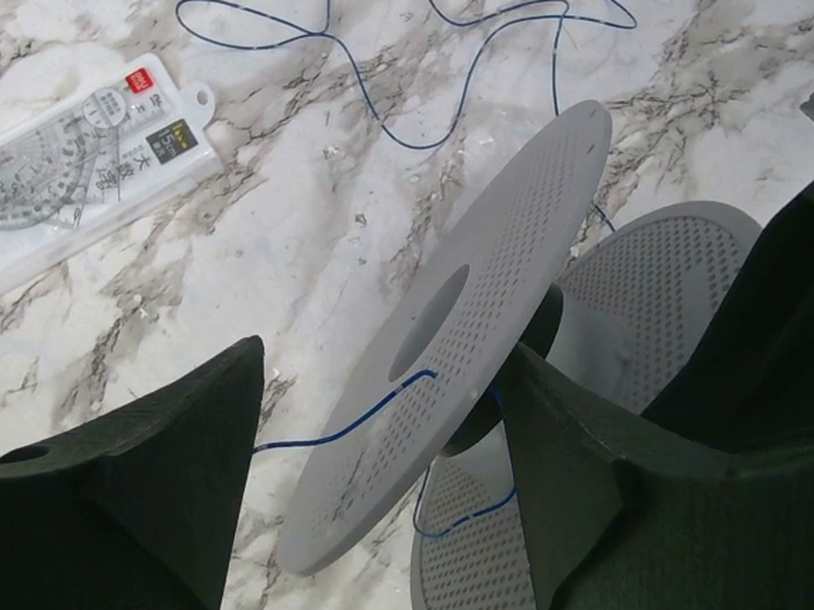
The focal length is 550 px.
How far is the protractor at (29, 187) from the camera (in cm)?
32.0
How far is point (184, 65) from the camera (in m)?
0.332
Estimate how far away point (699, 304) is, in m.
0.177
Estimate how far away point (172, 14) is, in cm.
33.2
